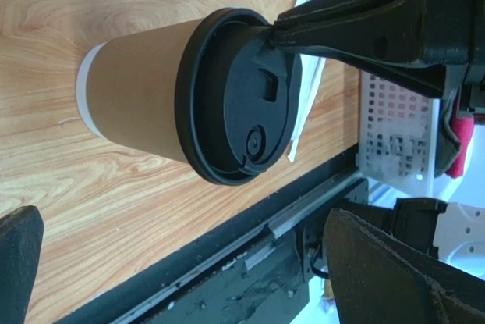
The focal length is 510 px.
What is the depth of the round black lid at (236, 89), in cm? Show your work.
Physical size ≈ 8.6 cm
Opposite edges: (225, 184), (247, 9)
Size in the image = √((247 − 225)² + (184 − 9)²) = 176 px
Distance = focal length × physical size ÷ size in the image = 510 × 8.6 ÷ 176 = 24.9 cm
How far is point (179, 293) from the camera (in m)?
0.401
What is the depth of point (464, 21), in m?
0.132
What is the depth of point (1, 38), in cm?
25.8
